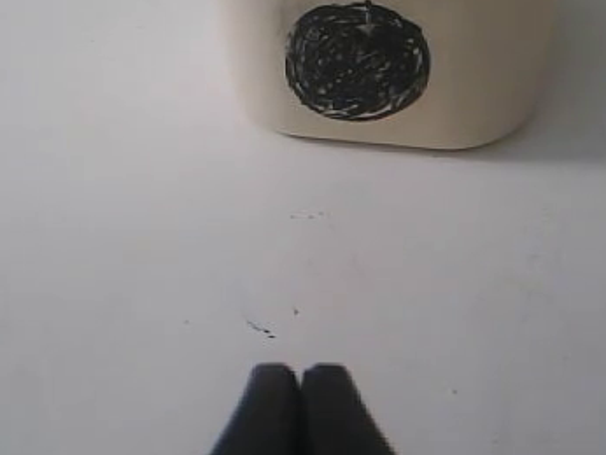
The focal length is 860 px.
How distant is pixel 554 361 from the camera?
1.048 ft

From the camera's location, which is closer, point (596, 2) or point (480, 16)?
point (480, 16)

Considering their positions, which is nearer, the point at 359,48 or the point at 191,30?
the point at 359,48

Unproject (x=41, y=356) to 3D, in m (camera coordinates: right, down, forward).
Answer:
(-0.100, 0.049, 0.329)

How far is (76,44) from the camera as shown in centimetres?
52.2

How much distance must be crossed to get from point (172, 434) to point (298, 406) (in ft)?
0.682

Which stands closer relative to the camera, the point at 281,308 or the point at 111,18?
the point at 281,308

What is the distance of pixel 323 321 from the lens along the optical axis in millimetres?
338

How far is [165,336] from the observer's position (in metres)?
0.334

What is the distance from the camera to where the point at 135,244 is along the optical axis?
0.377 m

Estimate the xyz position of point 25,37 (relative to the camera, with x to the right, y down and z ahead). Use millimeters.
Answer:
(-173, -118, 532)

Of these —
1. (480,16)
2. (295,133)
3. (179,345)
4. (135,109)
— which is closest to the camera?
(179,345)

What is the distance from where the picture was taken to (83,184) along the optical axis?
41.2cm

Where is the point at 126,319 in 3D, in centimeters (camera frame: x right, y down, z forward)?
(-7.0, 3.6, 34.2)

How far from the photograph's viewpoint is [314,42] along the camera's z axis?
0.387 meters

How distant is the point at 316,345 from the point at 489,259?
8.6 cm

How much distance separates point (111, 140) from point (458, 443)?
241 millimetres

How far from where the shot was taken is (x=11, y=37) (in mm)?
533

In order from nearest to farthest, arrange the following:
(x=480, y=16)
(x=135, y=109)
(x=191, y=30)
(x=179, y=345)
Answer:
(x=179, y=345) → (x=480, y=16) → (x=135, y=109) → (x=191, y=30)

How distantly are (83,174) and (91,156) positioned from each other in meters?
0.015

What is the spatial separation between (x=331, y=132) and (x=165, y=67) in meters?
0.130

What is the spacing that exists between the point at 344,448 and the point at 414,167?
330 millimetres

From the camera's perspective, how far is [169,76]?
0.490 meters
